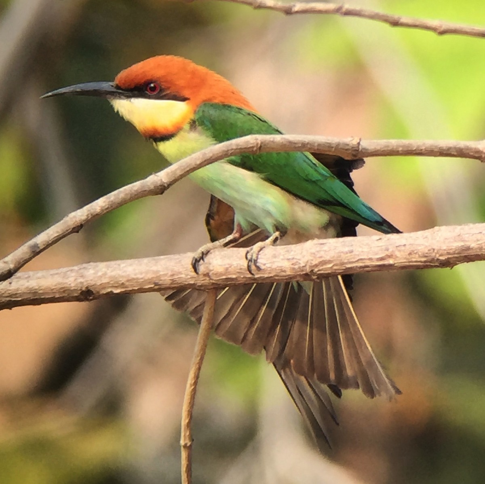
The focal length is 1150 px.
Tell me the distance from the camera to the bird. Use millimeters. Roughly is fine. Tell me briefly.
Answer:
418 millimeters or so.
